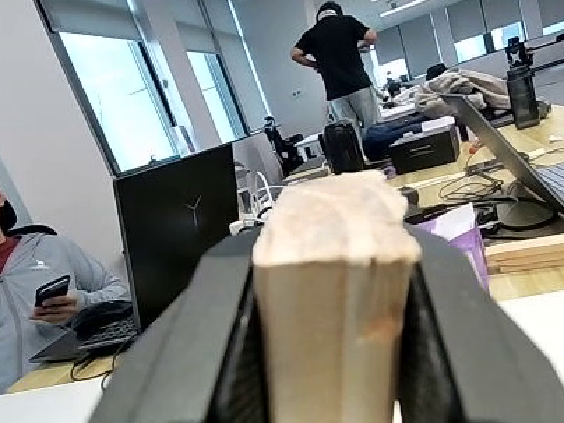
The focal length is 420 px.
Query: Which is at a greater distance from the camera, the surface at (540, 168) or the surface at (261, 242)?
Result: The surface at (540, 168)
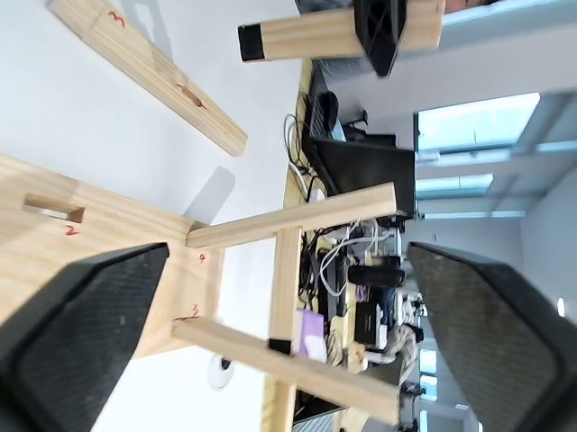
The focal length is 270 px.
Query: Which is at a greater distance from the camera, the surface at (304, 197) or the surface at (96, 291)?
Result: The surface at (304, 197)
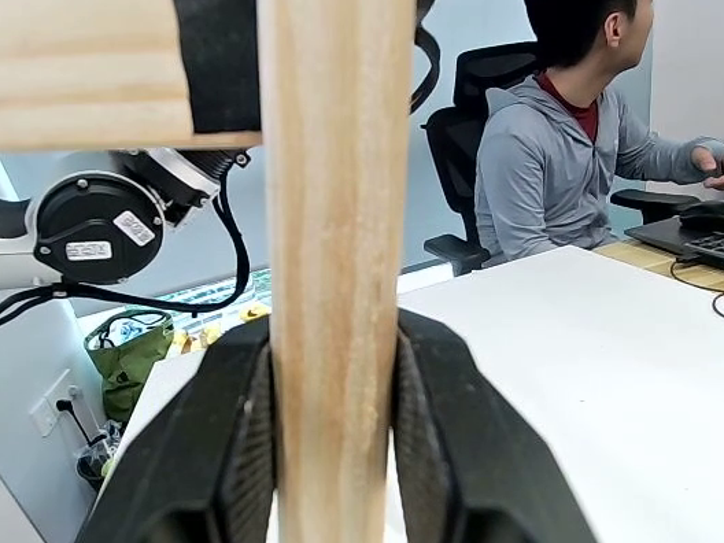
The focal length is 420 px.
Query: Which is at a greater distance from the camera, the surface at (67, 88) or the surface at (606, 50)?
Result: The surface at (606, 50)
